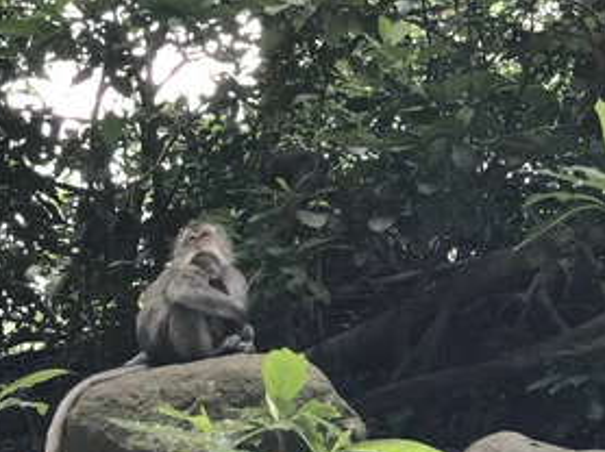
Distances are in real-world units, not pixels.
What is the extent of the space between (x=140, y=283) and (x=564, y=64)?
260 cm

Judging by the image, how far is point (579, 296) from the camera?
7.23 meters

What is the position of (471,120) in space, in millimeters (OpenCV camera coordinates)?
(772, -481, 5918)

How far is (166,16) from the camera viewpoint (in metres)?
6.05

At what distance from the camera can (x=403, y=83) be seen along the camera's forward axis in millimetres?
6357

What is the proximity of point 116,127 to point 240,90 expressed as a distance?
719mm

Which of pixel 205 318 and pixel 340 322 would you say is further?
pixel 340 322

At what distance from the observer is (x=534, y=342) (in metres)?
7.04

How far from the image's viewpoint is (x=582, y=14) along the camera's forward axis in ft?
20.2

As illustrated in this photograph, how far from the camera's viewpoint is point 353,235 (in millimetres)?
6860

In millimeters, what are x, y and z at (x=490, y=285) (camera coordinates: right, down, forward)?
(995, 319, 6773)

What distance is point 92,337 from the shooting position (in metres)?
7.08

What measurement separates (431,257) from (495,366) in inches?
29.9

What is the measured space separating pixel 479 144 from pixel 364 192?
0.76 metres

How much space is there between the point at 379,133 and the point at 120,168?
78.1 inches

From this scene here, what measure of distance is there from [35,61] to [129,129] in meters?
0.72

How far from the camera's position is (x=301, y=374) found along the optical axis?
4147 mm

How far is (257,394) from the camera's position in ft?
17.7

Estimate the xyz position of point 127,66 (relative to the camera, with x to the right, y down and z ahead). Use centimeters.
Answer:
(-93, -85, 681)
